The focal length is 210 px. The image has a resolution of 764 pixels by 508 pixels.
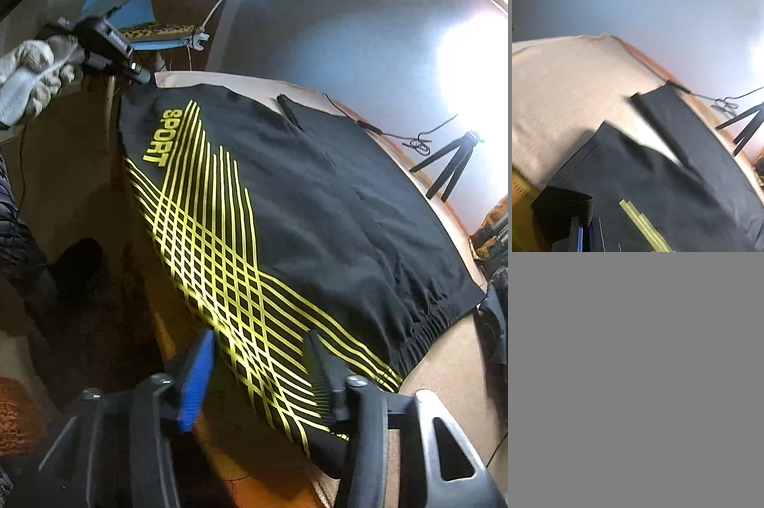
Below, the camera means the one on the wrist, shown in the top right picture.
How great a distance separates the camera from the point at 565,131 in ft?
0.694

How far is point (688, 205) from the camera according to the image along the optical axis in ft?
0.792

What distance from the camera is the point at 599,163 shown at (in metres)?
0.195

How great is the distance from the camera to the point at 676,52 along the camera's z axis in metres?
0.638

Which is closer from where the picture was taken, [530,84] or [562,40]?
[530,84]

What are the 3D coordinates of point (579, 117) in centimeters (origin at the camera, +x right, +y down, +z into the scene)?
(-6.9, -1.1, 24.2)

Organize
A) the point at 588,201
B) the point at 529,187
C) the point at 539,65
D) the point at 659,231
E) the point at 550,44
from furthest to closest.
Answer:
1. the point at 550,44
2. the point at 539,65
3. the point at 659,231
4. the point at 529,187
5. the point at 588,201

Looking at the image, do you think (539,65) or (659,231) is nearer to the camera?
(659,231)

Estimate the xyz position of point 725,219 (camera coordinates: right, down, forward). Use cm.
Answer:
(13.9, 13.0, 27.1)

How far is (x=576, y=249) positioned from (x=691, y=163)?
0.866ft

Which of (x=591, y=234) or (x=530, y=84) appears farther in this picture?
(x=530, y=84)

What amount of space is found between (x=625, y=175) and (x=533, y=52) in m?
0.246

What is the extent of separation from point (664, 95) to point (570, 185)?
1.123ft

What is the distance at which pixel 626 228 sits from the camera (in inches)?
6.52

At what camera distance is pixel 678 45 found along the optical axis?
2.054ft

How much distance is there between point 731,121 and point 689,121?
18.7 cm

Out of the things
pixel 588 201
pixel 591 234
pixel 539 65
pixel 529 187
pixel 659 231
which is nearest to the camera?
pixel 591 234

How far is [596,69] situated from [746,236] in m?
0.403

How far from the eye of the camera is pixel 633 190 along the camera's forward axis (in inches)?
8.00

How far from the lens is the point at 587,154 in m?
0.190

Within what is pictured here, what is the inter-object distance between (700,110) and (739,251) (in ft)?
1.329

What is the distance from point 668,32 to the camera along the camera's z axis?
0.616 meters

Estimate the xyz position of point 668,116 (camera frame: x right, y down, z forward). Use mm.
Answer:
(59, -19, 393)
